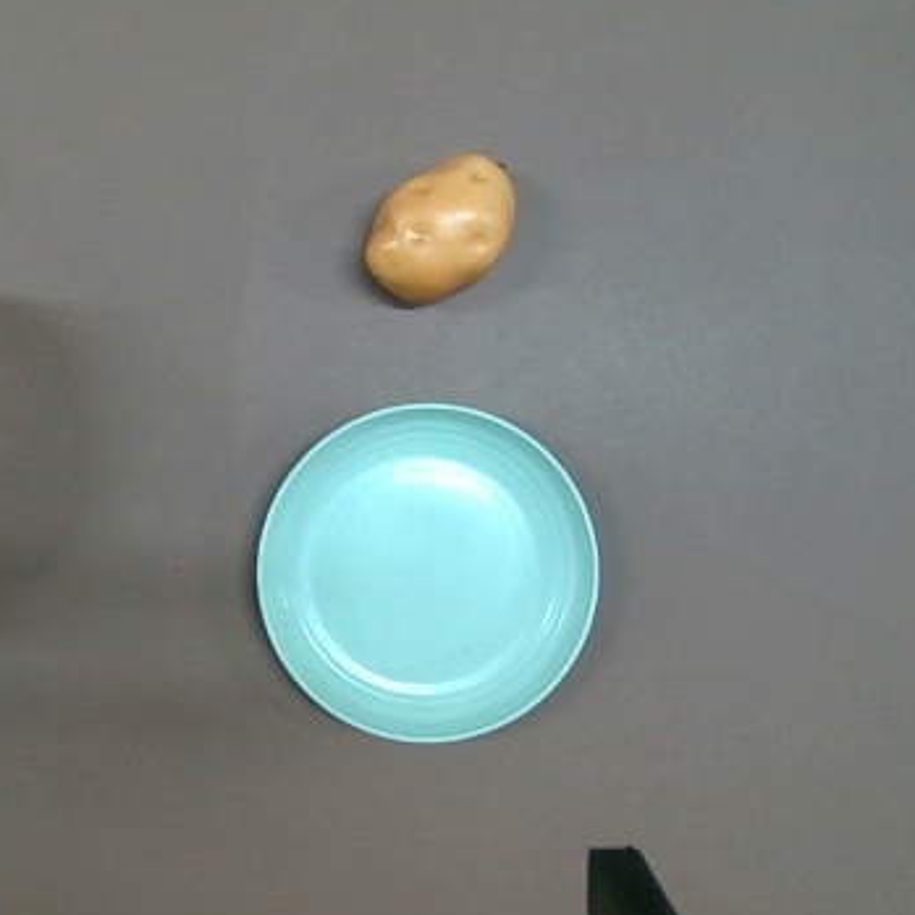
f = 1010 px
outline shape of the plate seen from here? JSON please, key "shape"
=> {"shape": "round"}
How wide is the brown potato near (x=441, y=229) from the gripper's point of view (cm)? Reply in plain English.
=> Close to 9.2 centimetres.
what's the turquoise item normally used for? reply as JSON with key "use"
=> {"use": "serving or holding food"}
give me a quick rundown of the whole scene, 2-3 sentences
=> A light turquoise plate and a tan potato, possibly a fake one, sit on a plain grey surface. The plate is empty and the potato lies beyond it, toward the top of the view. A dark piece, probably part of the gripper, pokes in at the bottom edge.
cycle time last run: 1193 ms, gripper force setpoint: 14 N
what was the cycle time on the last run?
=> The last run's cycle time was 1193 ms.
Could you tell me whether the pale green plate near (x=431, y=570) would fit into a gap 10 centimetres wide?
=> no
